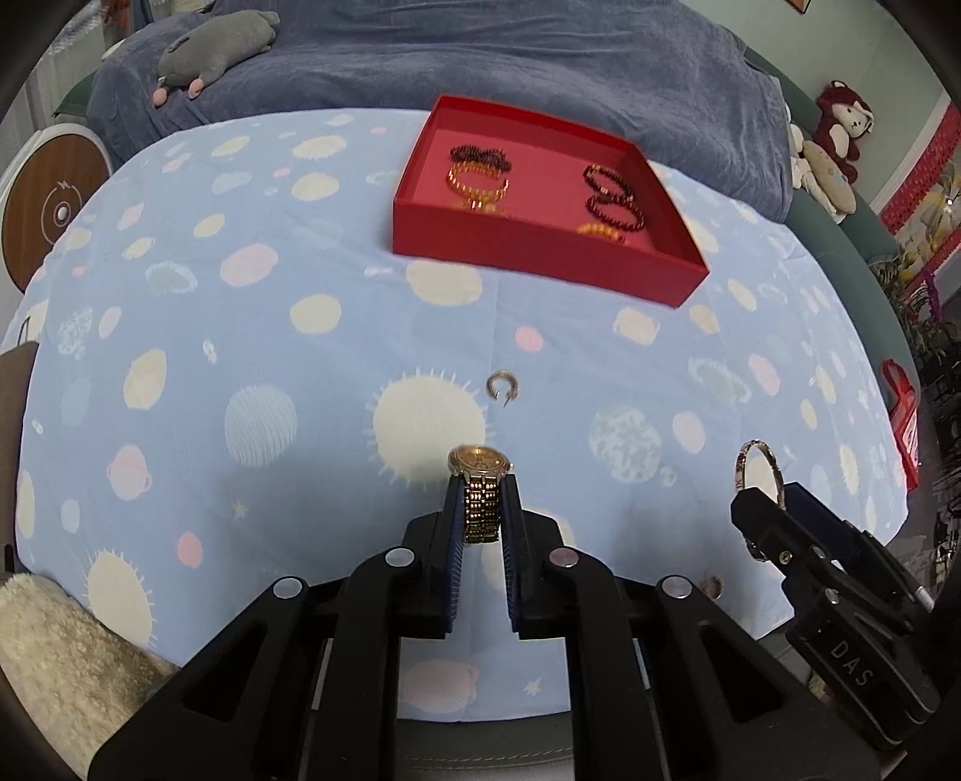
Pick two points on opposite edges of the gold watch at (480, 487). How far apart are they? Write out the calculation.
Real size ≈ 3.6 cm
Edge pixels: (480, 446), (480, 542)
Apparent size = 542 - 446 = 96 px
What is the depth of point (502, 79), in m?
0.650
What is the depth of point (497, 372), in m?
0.220
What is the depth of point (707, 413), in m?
0.238
